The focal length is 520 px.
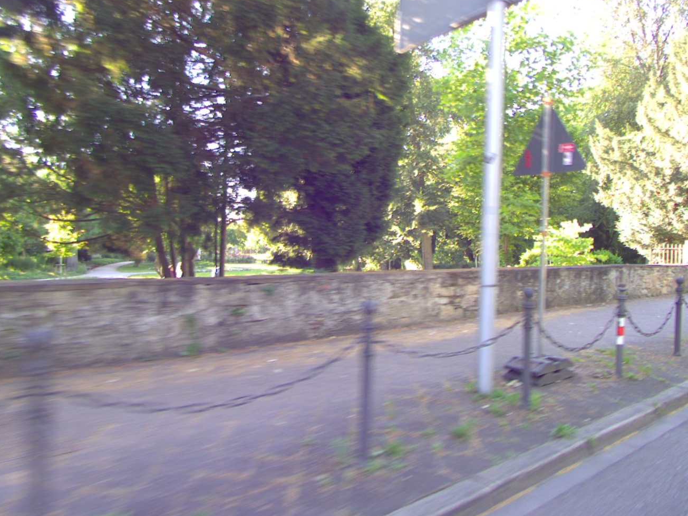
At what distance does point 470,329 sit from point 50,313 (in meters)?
5.97

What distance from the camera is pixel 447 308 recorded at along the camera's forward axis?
9.33m

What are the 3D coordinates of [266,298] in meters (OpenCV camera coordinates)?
(-1.02, 0.51, 6.77)

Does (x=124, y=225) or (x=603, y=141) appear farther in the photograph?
(x=603, y=141)

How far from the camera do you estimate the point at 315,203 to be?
12.0 metres

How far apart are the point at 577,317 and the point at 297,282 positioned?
18.5 ft

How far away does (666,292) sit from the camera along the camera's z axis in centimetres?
1576

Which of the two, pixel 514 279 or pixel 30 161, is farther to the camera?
pixel 30 161

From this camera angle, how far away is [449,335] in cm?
778

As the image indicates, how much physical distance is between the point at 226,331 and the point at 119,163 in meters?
2.79

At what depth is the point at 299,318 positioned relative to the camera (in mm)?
7135

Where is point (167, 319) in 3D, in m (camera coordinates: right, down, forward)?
(-2.02, 0.67, 5.84)

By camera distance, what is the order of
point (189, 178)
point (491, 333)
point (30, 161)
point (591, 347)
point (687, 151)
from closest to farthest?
point (591, 347) < point (491, 333) < point (189, 178) < point (30, 161) < point (687, 151)

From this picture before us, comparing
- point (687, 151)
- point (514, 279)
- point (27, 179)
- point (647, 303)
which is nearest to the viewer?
point (514, 279)

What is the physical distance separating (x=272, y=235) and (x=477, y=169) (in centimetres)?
562

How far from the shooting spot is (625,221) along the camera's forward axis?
2254 cm

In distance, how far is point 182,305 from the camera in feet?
19.6

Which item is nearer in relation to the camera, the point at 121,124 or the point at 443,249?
the point at 121,124

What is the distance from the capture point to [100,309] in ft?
17.7

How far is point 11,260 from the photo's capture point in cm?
4427

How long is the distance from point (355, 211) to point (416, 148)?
23.0m

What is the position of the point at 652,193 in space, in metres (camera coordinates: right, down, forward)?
(11.78, -2.39, 21.11)

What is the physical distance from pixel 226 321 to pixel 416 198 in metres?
25.9
